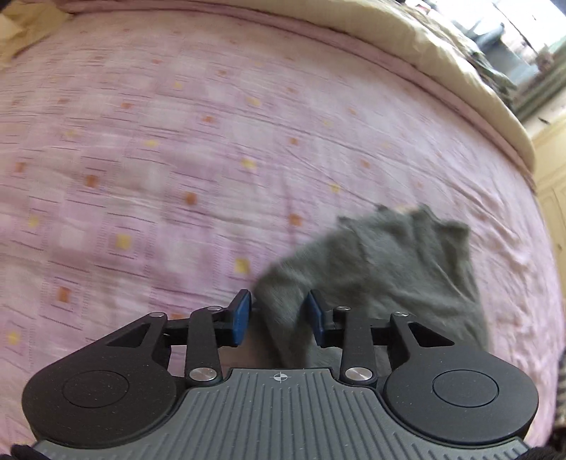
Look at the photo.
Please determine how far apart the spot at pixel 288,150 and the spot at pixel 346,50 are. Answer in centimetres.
Estimated: 30.8 cm.
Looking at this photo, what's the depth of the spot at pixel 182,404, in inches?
About 1.8 in from the camera.
